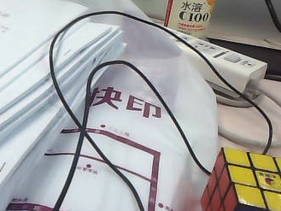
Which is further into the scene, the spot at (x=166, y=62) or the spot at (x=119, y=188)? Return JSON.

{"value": "spot at (x=166, y=62)"}

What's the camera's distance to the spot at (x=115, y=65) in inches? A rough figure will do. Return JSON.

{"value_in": 16}

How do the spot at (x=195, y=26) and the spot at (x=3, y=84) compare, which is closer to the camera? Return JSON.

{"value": "spot at (x=3, y=84)"}

